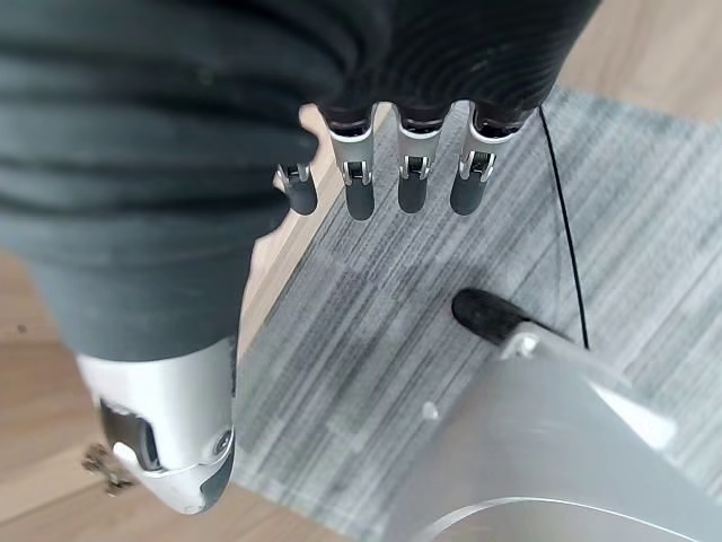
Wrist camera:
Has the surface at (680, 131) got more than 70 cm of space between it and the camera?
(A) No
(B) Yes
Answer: A
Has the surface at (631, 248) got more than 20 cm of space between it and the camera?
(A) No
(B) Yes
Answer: B
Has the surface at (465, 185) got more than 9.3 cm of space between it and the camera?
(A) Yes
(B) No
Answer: A
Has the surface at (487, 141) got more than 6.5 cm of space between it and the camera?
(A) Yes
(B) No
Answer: A
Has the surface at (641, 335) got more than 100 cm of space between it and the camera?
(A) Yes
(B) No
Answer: B
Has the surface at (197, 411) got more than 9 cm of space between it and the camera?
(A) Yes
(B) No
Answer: B
